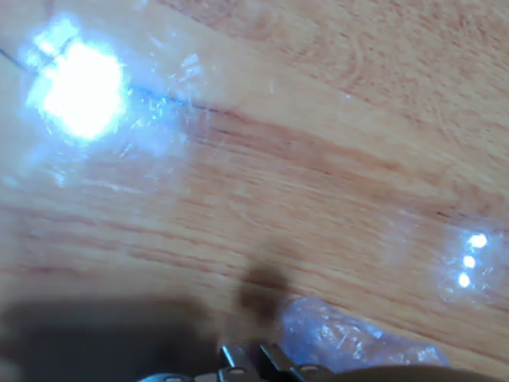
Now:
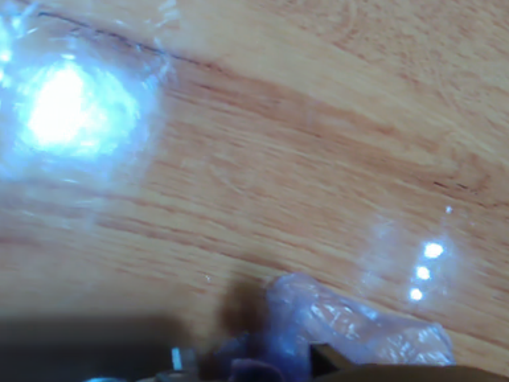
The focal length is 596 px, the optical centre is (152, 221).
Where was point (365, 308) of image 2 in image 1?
[372, 328]
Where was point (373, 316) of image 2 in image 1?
[379, 335]
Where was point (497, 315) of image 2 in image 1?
[497, 332]
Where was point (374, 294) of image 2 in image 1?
[380, 314]
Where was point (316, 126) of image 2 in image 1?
[325, 164]
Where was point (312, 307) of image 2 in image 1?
[323, 327]
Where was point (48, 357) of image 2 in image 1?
[88, 371]
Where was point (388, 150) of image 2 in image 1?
[392, 183]
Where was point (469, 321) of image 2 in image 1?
[470, 338]
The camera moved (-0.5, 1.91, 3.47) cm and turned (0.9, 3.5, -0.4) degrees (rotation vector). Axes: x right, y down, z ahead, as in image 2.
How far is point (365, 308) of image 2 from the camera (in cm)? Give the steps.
Same point in image 1: (372, 328)
Lens distortion: small
With the camera's turn undone = (372, 328) rotated by (-0.9, -3.5, 0.4) degrees = (331, 337)
Shift in x = 331 - 365 = -34 px
Pixels from centre = 331 - 152 = 179 px
Depth = (focal length · move right - pixels from centre · move ahead) / shift = (596 · (-0.5) - 179 · 3.47) / (-34) = (-298 - 621.13) / (-34) = -919.13 / (-34) = 27.0 cm
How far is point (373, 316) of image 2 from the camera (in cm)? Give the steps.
Same point in image 1: (379, 335)
Lens distortion: small
With the camera's turn undone = (379, 335) rotated by (-0.9, -3.5, 0.4) degrees = (338, 344)
Shift in x = 338 - 373 = -35 px
Pixels from centre = 338 - 152 = 186 px
Depth = (focal length · move right - pixels from centre · move ahead) / shift = (596 · (-0.5) - 186 · 3.47) / (-35) = (-298 - 645.42) / (-35) = -943.42 / (-35) = 27.0 cm
